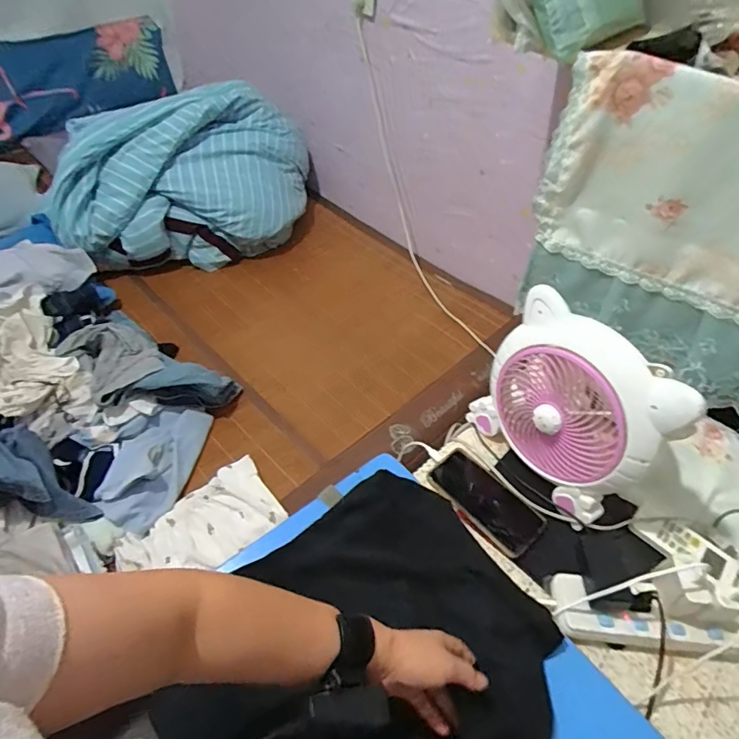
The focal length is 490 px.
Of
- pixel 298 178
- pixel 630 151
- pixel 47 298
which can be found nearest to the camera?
pixel 630 151

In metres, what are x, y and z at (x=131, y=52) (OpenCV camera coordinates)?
(-0.914, -1.219, 1.873)

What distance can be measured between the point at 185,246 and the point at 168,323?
244mm

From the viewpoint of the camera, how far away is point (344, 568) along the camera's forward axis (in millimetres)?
593

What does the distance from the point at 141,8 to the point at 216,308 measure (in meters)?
1.09

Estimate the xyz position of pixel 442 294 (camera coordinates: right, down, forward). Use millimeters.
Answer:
(216, -222, 1444)

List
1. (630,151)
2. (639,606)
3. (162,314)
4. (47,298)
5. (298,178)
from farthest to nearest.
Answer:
(298,178), (162,314), (47,298), (630,151), (639,606)

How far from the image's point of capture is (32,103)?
157.8 centimetres

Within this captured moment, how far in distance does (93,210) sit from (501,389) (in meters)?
1.18

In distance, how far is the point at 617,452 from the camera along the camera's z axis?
1.907ft

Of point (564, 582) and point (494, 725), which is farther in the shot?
point (564, 582)

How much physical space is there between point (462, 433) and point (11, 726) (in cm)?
65.9

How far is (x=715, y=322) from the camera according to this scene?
680mm

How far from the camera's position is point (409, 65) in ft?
4.14

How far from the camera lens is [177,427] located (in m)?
1.06

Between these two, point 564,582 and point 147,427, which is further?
point 147,427

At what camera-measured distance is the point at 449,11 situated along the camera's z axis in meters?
1.10

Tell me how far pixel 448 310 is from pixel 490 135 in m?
0.48

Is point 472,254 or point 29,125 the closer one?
point 472,254

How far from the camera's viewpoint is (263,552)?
1.959ft

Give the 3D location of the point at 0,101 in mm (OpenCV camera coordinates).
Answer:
(-1216, -883, 1606)

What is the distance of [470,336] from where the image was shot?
134.4 centimetres

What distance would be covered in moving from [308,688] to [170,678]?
117 mm
